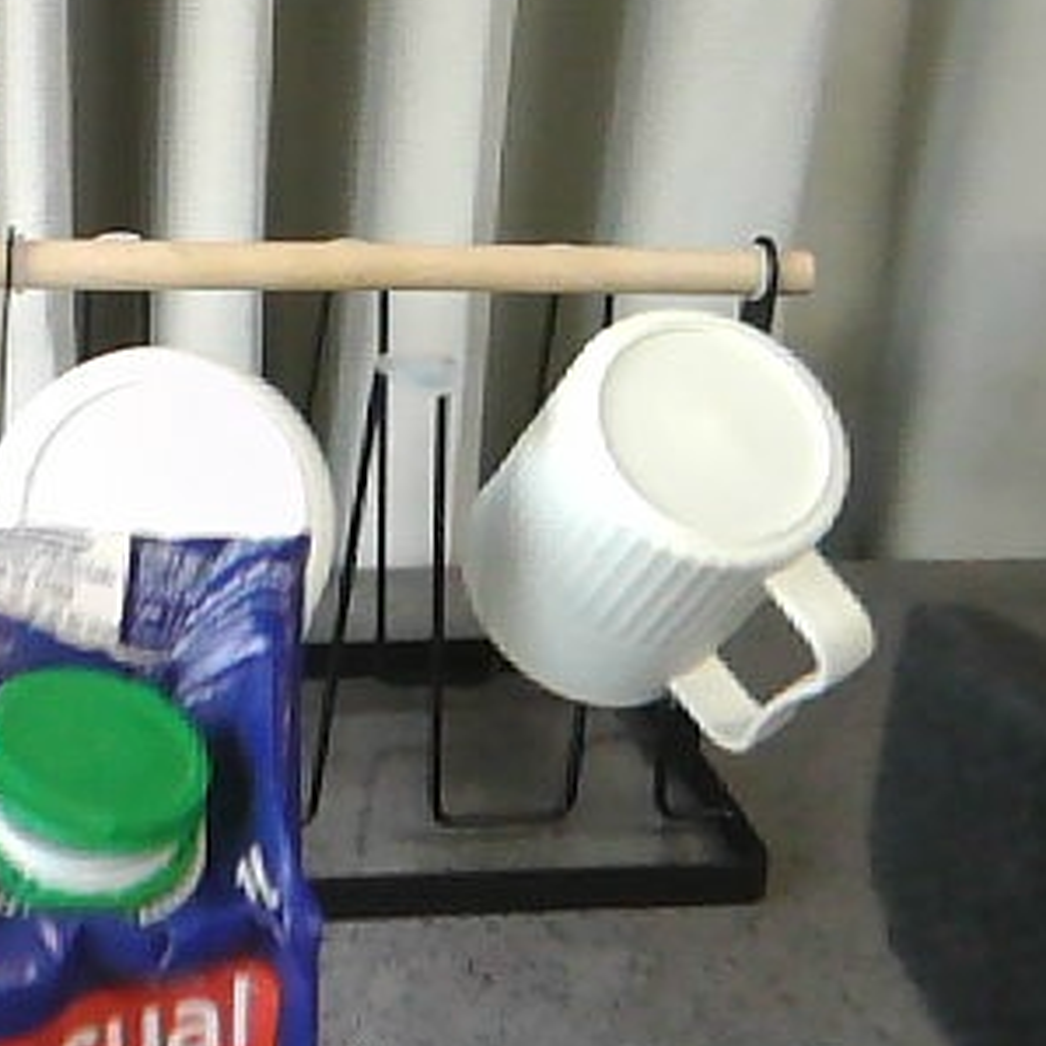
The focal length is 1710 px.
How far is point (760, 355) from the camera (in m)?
0.453
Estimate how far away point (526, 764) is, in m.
0.547
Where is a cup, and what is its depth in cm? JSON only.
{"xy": [669, 495], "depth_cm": 42.9}
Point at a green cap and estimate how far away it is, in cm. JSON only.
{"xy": [85, 778], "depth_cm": 21.0}
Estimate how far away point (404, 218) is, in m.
0.623
